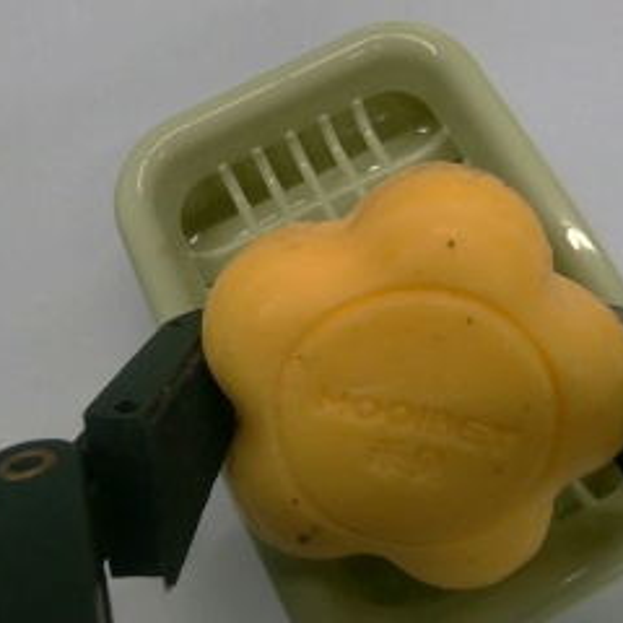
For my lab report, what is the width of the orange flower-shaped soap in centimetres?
Roughly 5.2cm
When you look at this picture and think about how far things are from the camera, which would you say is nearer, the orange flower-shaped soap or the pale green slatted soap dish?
The orange flower-shaped soap
